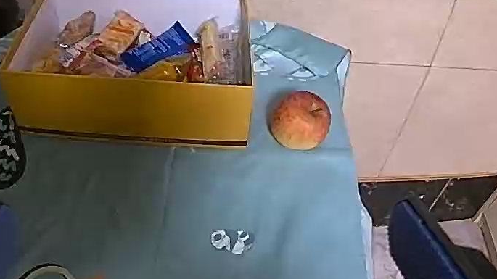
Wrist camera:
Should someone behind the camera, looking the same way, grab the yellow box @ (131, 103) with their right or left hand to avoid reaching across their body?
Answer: Left.
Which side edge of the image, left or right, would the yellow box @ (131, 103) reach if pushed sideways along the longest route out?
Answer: Right.
